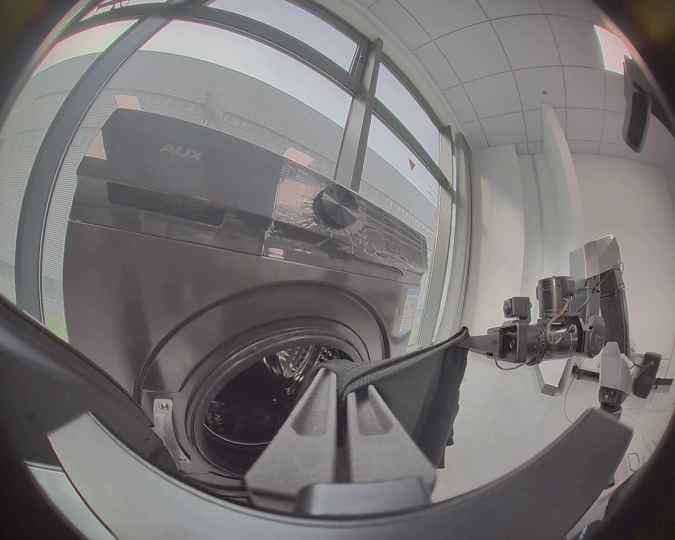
Depth of the spot at (333, 250) from the viewer, in cm? Tell me briefly.

It's roughly 23.8 cm from the lens.

I'm checking: the spot at (232, 250) further than 20 cm from the camera? Answer yes or no.

No

What's the range from the camera to the spot at (208, 239), in cm? Tell me briefly.

15.1 cm from the camera.

Under 300 cm from the camera, the spot at (414, 217)? Answer yes or no.

Yes

